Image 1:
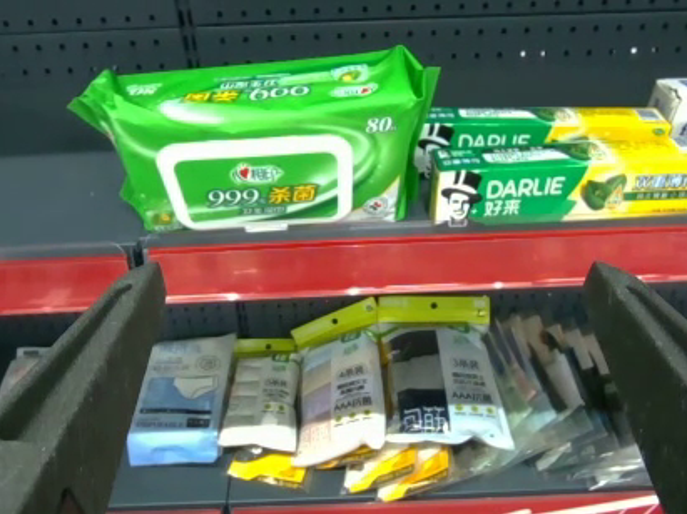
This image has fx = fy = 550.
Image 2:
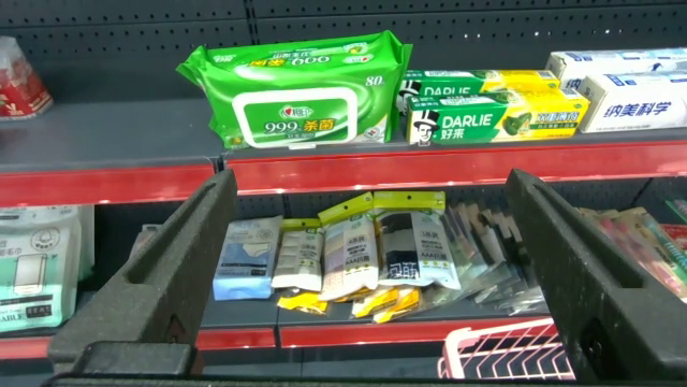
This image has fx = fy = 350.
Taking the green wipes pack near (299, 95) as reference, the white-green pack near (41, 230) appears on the left side in the photo.
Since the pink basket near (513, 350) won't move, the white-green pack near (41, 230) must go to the right in the image to meet it.
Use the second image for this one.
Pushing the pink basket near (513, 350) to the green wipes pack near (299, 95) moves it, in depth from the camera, closer
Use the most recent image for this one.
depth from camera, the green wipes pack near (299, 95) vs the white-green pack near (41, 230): closer
